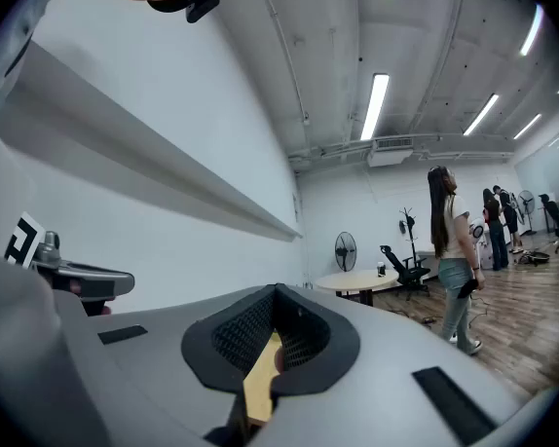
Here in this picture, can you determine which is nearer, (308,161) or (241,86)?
(241,86)

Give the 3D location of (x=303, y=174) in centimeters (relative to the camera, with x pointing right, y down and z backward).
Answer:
(62.3, -124.9, -363.5)

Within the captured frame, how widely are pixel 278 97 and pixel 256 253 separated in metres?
1.937

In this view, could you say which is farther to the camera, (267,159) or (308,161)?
(308,161)

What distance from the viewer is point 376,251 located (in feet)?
9.427

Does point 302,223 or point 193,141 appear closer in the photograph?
point 193,141

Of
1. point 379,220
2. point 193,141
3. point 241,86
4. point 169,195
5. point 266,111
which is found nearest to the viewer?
point 193,141

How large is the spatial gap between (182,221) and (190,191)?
0.492ft

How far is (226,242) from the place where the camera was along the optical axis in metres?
0.832

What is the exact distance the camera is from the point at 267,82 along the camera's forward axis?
1.313 m

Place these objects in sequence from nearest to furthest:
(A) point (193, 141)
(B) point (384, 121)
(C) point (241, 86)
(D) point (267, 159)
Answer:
(A) point (193, 141) → (C) point (241, 86) → (D) point (267, 159) → (B) point (384, 121)

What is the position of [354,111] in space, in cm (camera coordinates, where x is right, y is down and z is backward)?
(134.4, -191.9, -200.3)

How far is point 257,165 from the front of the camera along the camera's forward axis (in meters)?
1.057

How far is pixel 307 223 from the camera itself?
3.407m

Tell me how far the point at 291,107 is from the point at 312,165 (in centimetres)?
191.0

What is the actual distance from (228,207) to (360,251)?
9.957ft

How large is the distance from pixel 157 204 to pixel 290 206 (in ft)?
6.246

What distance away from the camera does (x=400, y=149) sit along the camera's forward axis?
2.398m

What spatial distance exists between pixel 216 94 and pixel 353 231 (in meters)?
3.309

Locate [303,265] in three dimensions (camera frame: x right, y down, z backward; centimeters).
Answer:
(51.8, 90.8, -312.5)

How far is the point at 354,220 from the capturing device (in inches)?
123.03

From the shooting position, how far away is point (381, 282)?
1.176m

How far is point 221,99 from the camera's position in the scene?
61.0 cm
